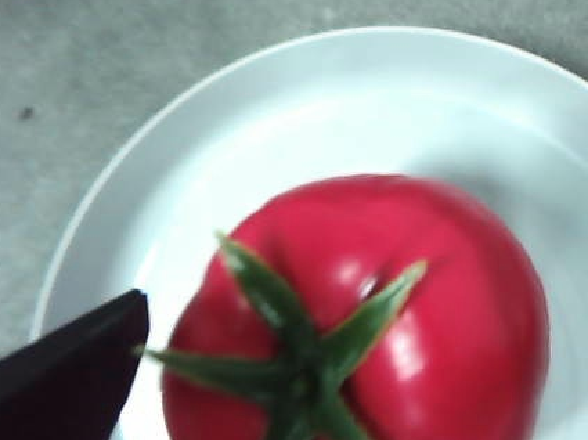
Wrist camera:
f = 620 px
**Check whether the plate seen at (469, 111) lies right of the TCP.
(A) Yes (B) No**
(A) Yes

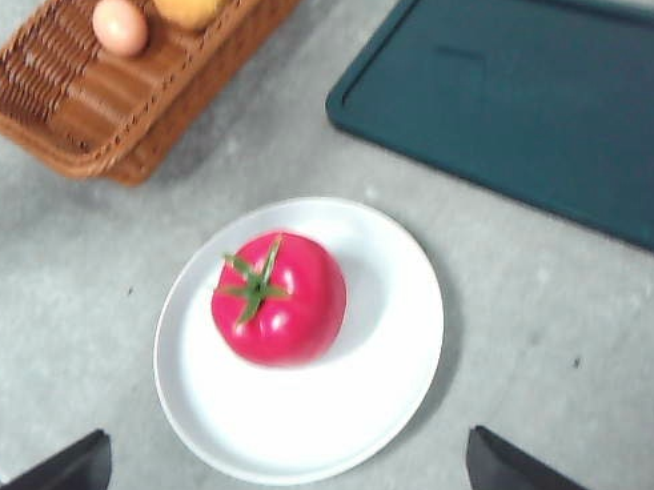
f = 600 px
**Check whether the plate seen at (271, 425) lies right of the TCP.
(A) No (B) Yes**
(A) No

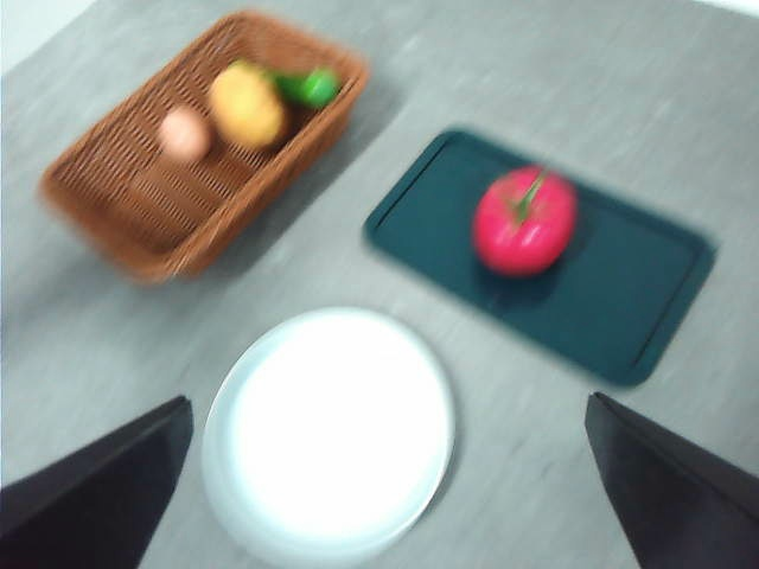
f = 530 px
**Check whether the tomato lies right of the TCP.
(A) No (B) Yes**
(B) Yes

